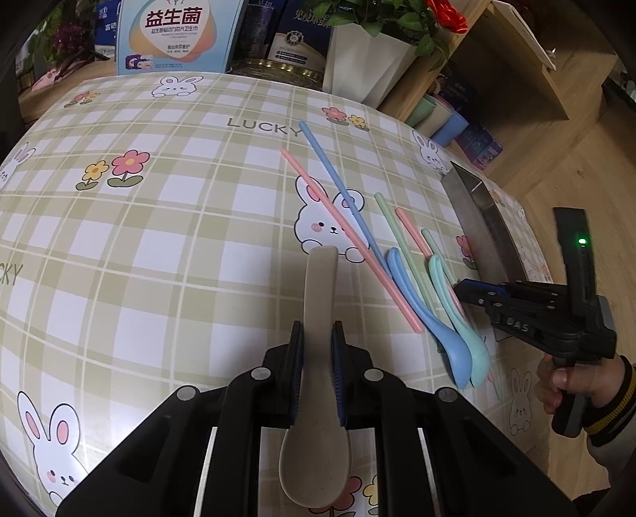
Q1. Can you tell how far the point at x=240, y=206 is from the camera?
A) 192 mm
B) 760 mm
C) 382 mm
A1. A

Q2. Can you tell how far the point at x=348, y=214 is from the camera?
A) 106 mm
B) 505 mm
C) 231 mm
A2. C

Q3. Can you tell how far the point at x=352, y=103 is from the camera?
A) 752 mm
B) 369 mm
A3. B

Q4. Can you tell how far the point at x=419, y=209 is from the camera?
A) 167 mm
B) 286 mm
A4. B

Q5. Can you tell how far the point at x=466, y=201 is from the camera?
A) 437 mm
B) 301 mm
A5. B

Q6. Can you tell how far the point at x=398, y=243 is from the camera?
A) 411 mm
B) 238 mm
C) 1223 mm
D) 709 mm
A6. B

Q7. What's the camera depth reading for the point at x=346, y=115?
A) 350 mm
B) 174 mm
C) 86 mm
A7. A

Q8. Kindly provide the distance between the point at x=240, y=206 and the point at x=419, y=209.
A) 489 mm
B) 735 mm
C) 217 mm
D) 326 mm
A8. C

